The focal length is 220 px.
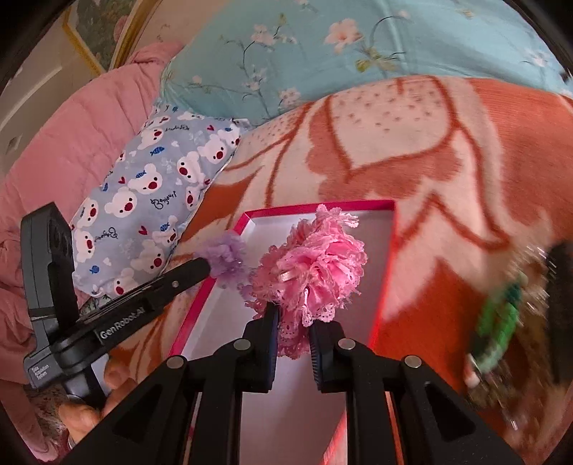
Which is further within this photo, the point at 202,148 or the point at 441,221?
the point at 202,148

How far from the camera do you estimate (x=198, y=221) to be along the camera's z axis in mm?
443

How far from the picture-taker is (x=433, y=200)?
0.654ft

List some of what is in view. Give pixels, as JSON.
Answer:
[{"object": "lilac scrunchie", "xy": [226, 259]}, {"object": "pink-rimmed box", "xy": [385, 265]}, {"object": "pink lace scrunchie", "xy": [315, 265]}]

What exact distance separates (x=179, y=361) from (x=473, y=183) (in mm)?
296

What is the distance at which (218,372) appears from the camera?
61mm

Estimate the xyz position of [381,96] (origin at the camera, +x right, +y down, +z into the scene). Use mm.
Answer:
(140, -229, 262)

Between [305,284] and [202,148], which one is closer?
[305,284]

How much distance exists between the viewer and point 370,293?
17.4 cm

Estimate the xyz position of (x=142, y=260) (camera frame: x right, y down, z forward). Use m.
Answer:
(-0.293, 0.030, 0.366)

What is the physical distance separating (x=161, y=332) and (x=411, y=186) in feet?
1.37

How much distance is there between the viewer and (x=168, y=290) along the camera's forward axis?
0.13m

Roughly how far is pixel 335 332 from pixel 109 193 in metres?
0.48

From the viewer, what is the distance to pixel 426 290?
0.16 metres

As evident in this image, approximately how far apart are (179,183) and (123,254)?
18.8cm

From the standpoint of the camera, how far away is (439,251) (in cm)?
17.4

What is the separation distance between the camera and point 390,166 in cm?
24.6

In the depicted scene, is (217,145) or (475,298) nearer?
(475,298)
